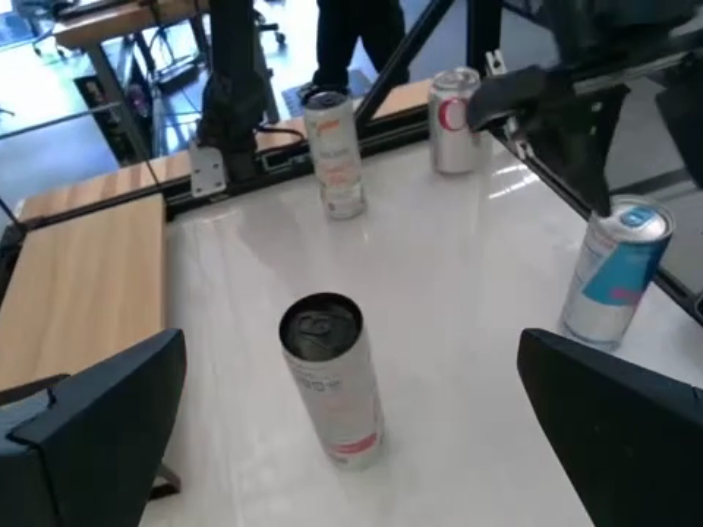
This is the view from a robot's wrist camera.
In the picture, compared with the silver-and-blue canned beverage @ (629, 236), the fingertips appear lower.
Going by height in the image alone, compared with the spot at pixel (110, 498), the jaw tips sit higher.
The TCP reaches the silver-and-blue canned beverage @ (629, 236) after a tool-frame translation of 216 millimetres right, 38 millimetres down and 226 millimetres forward.
